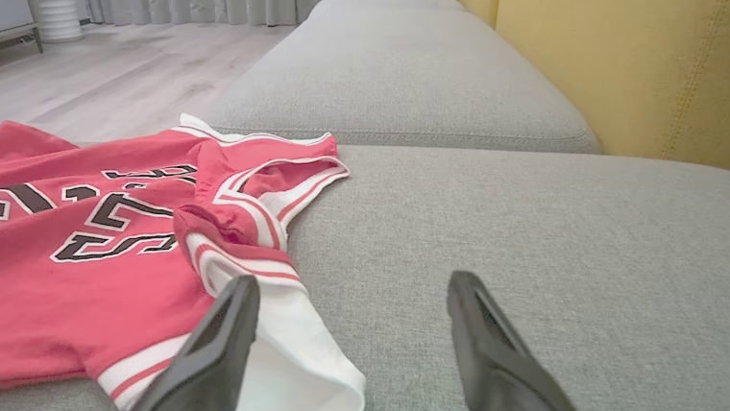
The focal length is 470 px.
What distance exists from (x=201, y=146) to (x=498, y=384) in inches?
13.04

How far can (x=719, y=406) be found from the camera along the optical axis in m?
0.20

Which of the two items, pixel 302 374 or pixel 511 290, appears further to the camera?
pixel 511 290

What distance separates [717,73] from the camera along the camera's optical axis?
0.52 m

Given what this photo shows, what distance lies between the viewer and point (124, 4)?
139.56 inches

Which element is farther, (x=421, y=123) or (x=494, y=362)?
(x=421, y=123)

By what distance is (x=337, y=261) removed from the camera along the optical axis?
0.27m

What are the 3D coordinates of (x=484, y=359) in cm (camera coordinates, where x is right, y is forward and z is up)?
(2.1, 8.2, -2.7)

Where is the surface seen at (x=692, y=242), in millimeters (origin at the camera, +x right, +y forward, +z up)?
(209, 306, -24)

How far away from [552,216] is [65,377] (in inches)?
11.65

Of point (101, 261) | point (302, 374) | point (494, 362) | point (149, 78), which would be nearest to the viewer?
point (494, 362)

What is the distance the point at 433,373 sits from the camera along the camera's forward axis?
0.20 metres

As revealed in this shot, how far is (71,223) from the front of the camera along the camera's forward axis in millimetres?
268

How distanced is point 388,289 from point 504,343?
16.4cm

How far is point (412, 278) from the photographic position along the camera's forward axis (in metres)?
0.26

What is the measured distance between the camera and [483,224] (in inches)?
12.24

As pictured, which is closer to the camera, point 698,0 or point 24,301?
point 24,301

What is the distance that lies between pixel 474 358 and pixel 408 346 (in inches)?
5.37

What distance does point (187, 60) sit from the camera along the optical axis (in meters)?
2.50

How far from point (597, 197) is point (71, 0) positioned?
3.48 m

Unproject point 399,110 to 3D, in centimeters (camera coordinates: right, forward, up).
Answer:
(4.4, 63.4, 12.2)

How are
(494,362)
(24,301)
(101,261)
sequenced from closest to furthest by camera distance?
1. (494,362)
2. (24,301)
3. (101,261)

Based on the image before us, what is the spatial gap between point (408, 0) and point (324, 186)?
151.1 cm
